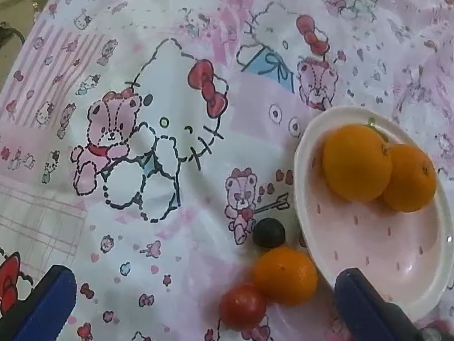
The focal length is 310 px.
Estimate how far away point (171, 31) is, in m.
0.228
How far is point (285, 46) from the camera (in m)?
0.275
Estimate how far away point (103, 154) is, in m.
0.197
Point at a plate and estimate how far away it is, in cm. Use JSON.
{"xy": [403, 252], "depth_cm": 23.8}
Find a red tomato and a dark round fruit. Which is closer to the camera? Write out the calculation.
Red tomato: at (242, 308), depth: about 17.2 cm
Dark round fruit: at (267, 234), depth: about 20.3 cm
Comparison: 17.2 < 20.3
Answer: red tomato
